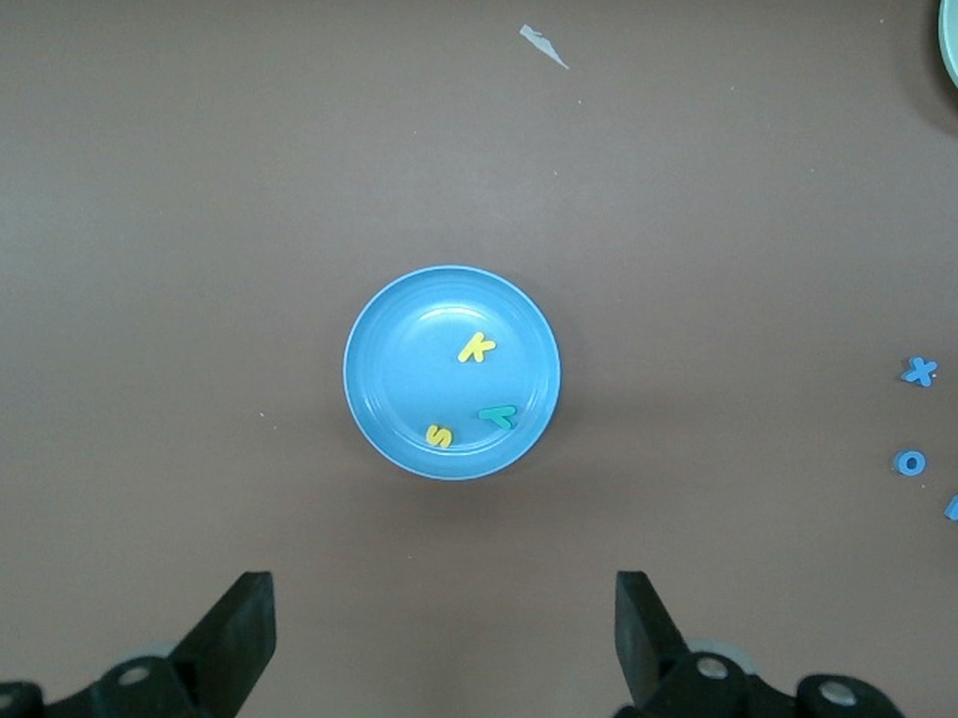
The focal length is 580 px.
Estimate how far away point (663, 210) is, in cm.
52.6
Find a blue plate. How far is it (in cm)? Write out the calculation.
Position in the image: (451, 365)
Edges: (345, 373), (559, 373)
Span in pixels = 559 - 345 = 214 px
True span: about 19.5 cm
Distance from the camera = focal length * true span / span in pixels = 580 * 19.5 / 214 = 52.9 cm
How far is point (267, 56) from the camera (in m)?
0.516
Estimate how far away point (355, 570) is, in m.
0.581
